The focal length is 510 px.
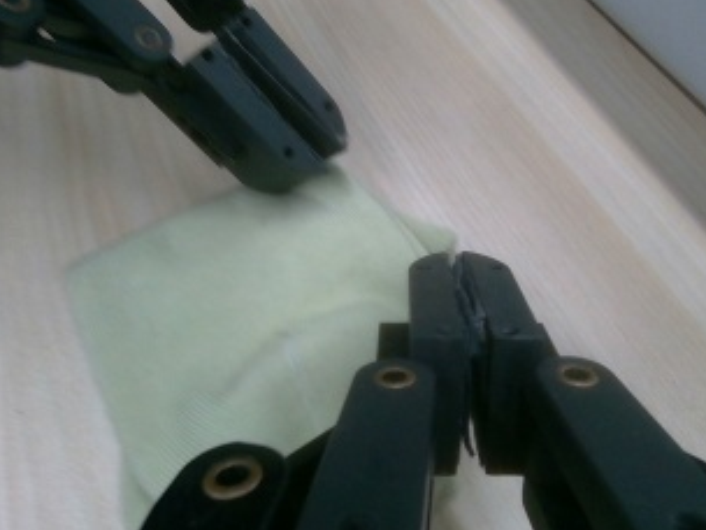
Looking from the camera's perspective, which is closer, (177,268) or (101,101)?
(177,268)

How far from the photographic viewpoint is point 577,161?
0.156 meters

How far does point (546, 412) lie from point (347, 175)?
112mm

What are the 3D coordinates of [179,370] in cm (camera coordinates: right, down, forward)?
(-4.5, 2.8, 14.0)

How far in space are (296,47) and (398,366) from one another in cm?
15.8

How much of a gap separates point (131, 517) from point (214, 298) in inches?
2.22

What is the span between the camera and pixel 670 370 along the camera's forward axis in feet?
0.407

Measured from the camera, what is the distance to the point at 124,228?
0.534 feet

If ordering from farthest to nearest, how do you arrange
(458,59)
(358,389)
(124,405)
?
(458,59)
(124,405)
(358,389)

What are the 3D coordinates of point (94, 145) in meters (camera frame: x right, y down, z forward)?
(-0.087, -0.041, 0.180)

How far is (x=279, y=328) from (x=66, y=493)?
6.3 cm

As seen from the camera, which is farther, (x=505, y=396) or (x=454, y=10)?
(x=454, y=10)

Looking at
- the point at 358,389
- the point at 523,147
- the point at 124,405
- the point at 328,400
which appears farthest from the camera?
the point at 523,147

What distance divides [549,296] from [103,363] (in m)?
0.123

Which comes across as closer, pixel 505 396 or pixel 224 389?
pixel 505 396

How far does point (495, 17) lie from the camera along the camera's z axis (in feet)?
0.626

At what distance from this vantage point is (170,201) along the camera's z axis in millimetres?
166

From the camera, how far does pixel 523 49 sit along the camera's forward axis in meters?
0.182

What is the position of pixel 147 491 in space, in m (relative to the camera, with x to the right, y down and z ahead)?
(-0.049, 0.054, 0.127)

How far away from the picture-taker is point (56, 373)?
143 mm

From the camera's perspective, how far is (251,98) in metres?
0.119

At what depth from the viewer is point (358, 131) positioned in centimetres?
17.1

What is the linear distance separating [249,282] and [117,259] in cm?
4.2
